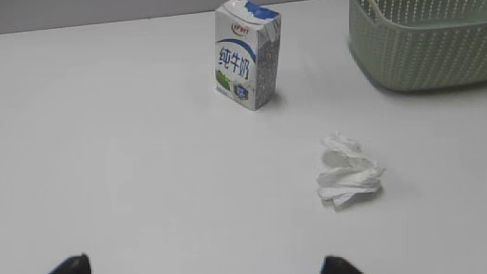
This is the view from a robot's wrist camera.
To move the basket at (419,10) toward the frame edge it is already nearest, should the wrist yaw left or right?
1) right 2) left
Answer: 2
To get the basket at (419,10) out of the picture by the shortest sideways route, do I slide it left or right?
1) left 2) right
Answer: 2
